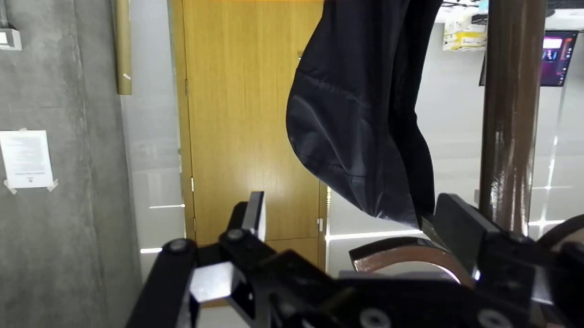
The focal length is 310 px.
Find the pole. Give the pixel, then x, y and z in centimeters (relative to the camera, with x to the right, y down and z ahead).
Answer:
(511,114), at (18.8, -4.2, 26.2)

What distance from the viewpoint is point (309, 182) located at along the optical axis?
7.616 feet

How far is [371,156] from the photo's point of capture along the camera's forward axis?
14.99 inches

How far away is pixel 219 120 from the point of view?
84.04 inches

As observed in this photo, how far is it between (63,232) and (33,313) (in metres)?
0.503

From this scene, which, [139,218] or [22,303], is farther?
[139,218]

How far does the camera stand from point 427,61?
233.6 centimetres

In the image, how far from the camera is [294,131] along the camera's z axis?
0.458m

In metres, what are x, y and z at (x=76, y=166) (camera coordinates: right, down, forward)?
(-1.098, 0.013, 1.629)

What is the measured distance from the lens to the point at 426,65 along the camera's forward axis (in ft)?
7.693

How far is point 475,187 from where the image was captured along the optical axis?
262.4 centimetres

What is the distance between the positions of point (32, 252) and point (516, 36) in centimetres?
216.9

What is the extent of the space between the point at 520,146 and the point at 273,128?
6.497 feet

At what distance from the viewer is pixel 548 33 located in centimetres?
207.0

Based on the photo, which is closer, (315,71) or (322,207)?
(315,71)

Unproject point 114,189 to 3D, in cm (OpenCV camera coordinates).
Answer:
(-107.0, 16.0, 193.1)

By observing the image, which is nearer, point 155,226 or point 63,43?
point 63,43

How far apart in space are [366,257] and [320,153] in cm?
19.5
